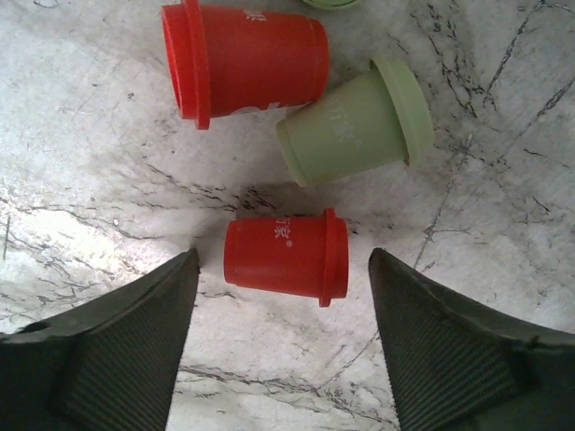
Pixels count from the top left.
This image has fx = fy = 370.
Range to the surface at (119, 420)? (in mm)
roughly 82 millimeters
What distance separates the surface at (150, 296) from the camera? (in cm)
roughly 9.8 centimeters
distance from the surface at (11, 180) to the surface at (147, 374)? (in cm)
roughly 8.8 centimeters
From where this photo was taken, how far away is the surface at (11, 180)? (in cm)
roughly 12.9 centimeters
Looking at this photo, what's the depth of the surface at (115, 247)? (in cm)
roughly 14.6 centimeters
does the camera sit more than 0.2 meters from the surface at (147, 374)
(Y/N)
N
